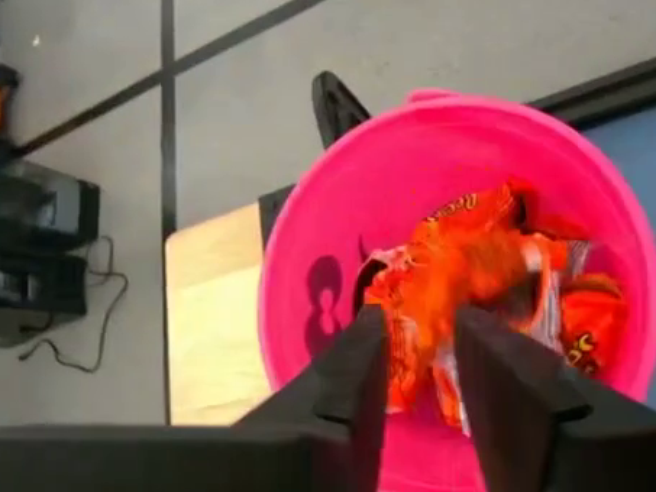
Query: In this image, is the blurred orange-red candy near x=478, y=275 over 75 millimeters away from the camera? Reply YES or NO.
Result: YES
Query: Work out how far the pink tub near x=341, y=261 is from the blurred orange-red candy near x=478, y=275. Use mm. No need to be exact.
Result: 73 millimeters
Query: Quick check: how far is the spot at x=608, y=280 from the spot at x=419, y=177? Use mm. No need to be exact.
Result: 89 millimeters
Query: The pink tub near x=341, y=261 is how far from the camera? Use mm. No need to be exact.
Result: 230 millimeters
